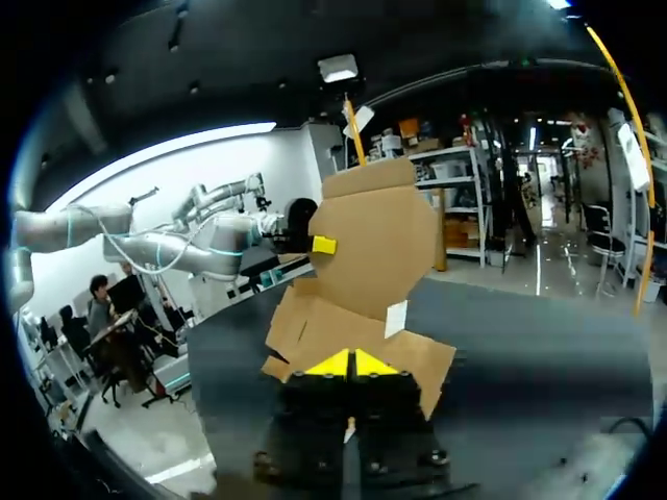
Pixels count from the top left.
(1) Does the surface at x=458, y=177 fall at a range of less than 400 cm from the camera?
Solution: Yes.
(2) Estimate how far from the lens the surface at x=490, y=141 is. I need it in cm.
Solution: I'd estimate 175 cm.
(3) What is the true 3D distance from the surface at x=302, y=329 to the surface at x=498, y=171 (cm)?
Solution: 248 cm
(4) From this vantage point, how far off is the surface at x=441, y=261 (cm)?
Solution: 242 cm from the camera.
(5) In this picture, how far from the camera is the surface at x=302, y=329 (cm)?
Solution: Depth: 37 cm.
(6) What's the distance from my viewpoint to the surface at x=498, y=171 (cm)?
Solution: Around 178 cm.
